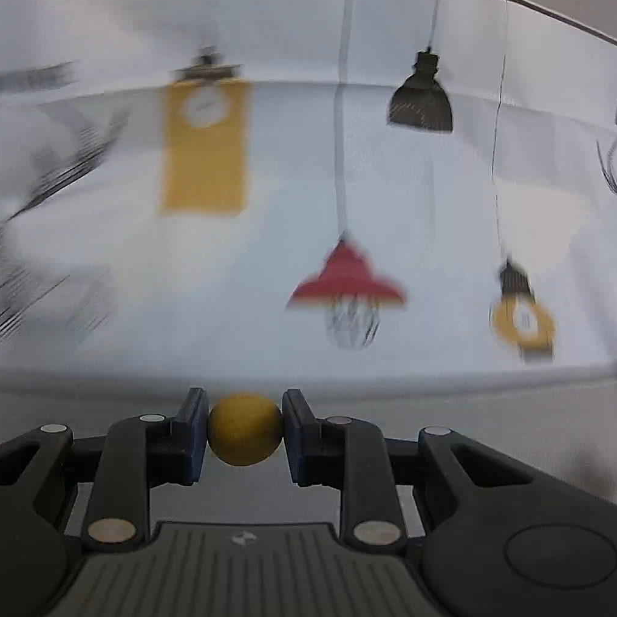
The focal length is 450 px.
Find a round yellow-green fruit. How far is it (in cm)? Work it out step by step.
Location: (244, 422)
Edge pixels: (245, 393), (245, 466)
Span in the image = 466 - 393 = 73 px
Physical span ~ 2.2 cm
Distance from the camera = focal length * physical span / span in the image = 450 * 2.2 / 73 = 13.6 cm
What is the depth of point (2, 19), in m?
0.229
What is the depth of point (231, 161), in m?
0.316
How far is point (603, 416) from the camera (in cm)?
24.5
